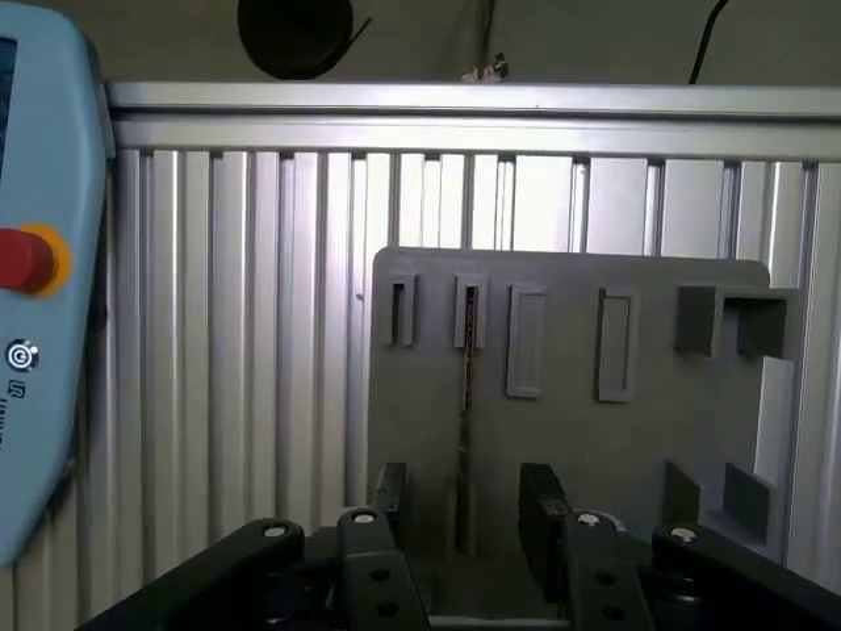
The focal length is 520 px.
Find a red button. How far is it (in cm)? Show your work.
Position in the image: (28, 262)
Opposite edges: (27, 233), (27, 291)
Span in pixels = 291 - 233 = 58 px
Real span ≈ 2.7 cm
Distance = focal length × real span / span in pixels = 520 × 2.7 / 58 = 24.2 cm
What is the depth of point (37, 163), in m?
0.255
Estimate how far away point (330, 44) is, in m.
1.049
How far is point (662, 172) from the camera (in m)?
0.274
